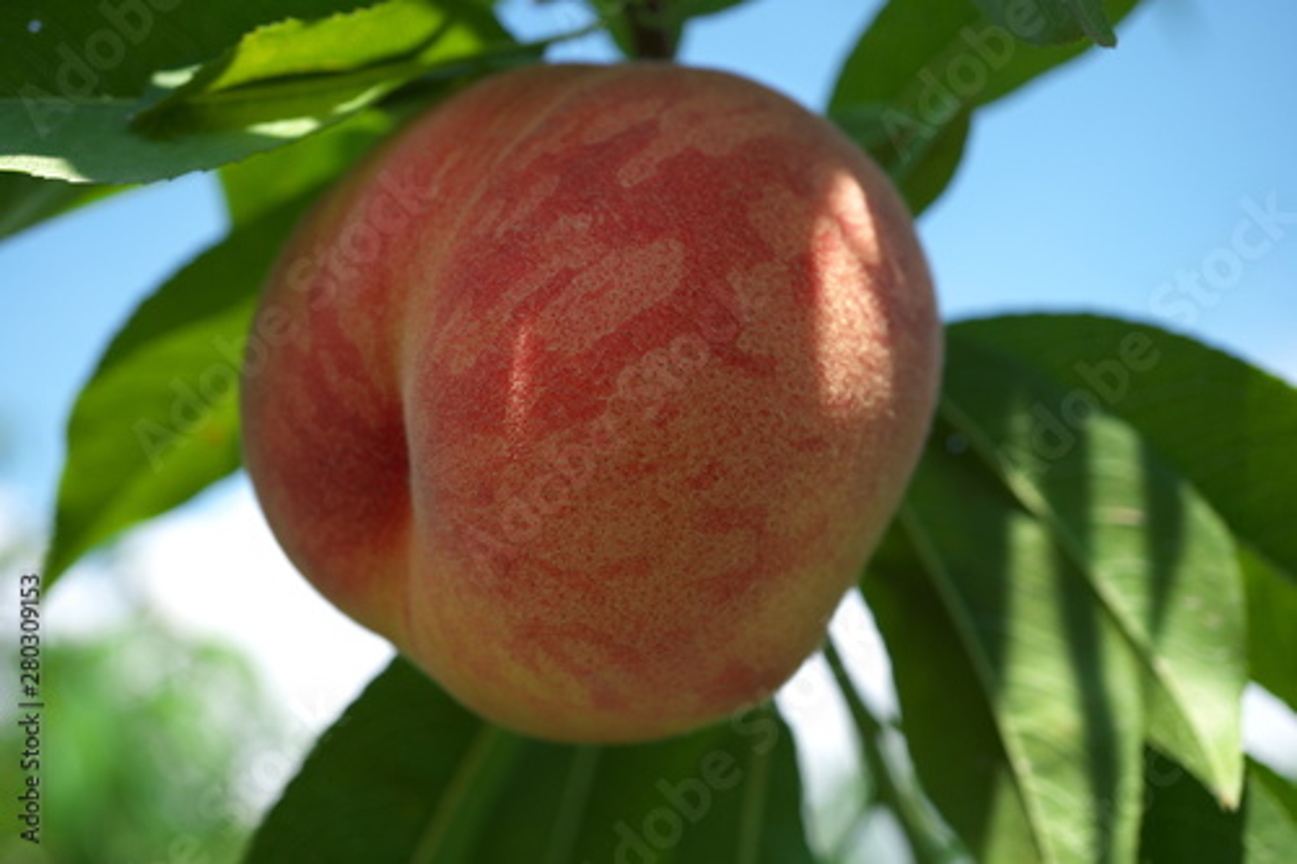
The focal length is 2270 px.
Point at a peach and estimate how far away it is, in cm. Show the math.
Position in the image: (595, 393)
Endpoints: (320, 590), (885, 185)
Size in pixels = √((885 - 320)² + (590 - 185)²) = 695 px
Real size ≈ 7.2 cm
Distance from the camera = focal length × real size / size in pixels = 2270 × 7.2 / 695 = 23.5 cm
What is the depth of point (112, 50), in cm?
25.2
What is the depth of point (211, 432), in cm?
32.7
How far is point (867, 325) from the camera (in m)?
0.240
